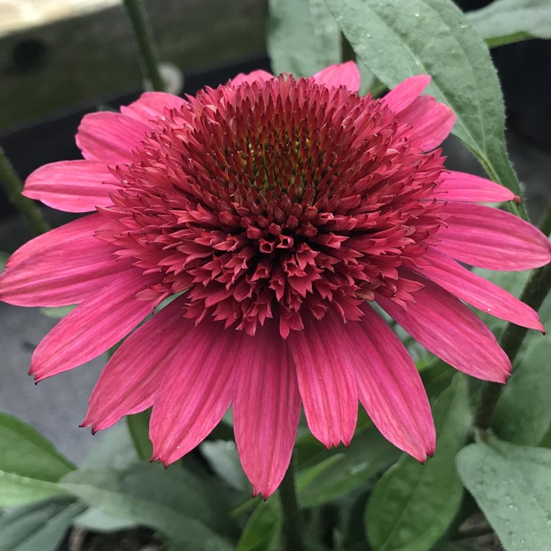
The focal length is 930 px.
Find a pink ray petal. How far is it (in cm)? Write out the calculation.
Location: (266, 408)
Edges: (265, 498), (269, 320)
Span in pixels = sqrt((269 - 265)^2 + (498 - 320)^2) = 178 px
True span: about 2.5 cm
Distance = focal length * true span / span in pixels = 930 * 2.5 / 178 = 13.1 cm
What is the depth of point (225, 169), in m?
0.14
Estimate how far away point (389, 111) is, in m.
0.15
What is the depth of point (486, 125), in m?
0.16
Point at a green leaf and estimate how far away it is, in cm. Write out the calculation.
Location: (347, 467)
Edges: (299, 499), (387, 441)
Span in pixels = sqrt((387 - 299)^2 + (499 - 441)^2) = 105 px
True span: about 2.0 cm
Distance = focal length * true span / span in pixels = 930 * 2.0 / 105 = 17.7 cm
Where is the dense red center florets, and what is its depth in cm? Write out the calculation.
Location: (278, 203)
Edges: (102, 210), (440, 206)
Span in pixels = sqrt((440 - 102)^2 + (210 - 206)^2) = 338 px
True span: about 5.0 cm
Distance = focal length * true span / span in pixels = 930 * 5.0 / 338 = 13.8 cm
